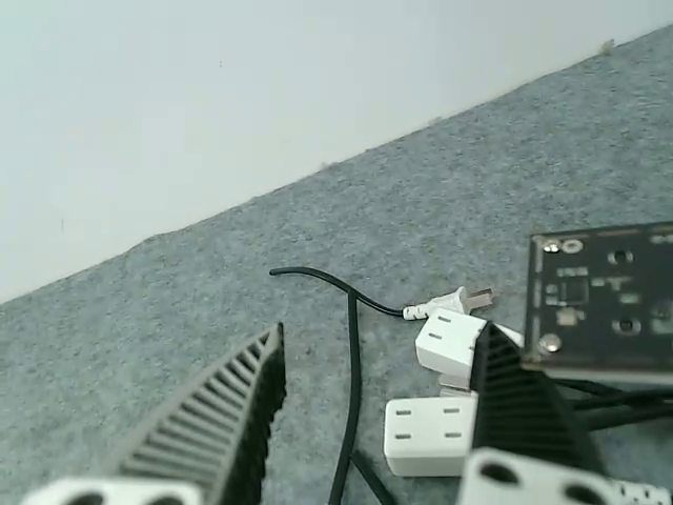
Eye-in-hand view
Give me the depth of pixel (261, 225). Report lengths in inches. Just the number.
16.8
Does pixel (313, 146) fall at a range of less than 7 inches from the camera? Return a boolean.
false
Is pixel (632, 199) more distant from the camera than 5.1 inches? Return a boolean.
true
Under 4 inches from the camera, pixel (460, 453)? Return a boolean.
false
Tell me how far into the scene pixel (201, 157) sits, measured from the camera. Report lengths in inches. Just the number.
16.8
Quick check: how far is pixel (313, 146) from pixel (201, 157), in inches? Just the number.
4.1
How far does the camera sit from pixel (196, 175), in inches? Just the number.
17.1
